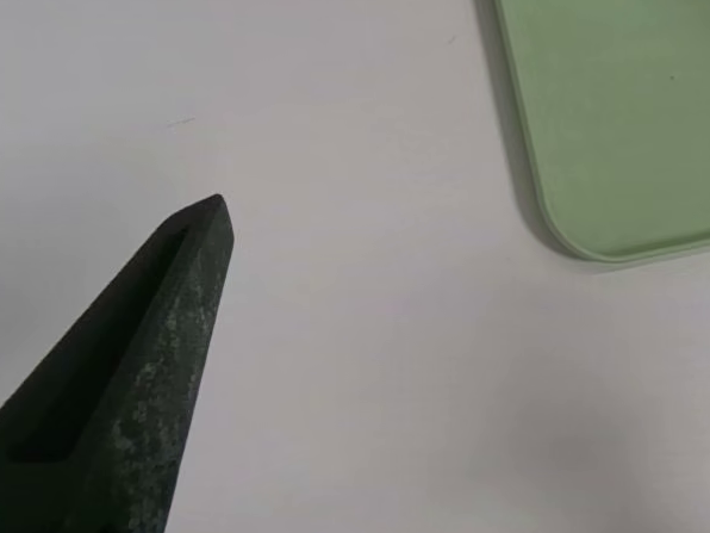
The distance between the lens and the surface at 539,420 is 33.4 cm.
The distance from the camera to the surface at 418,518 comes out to 32.2 cm.
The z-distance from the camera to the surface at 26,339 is 31.4 cm.
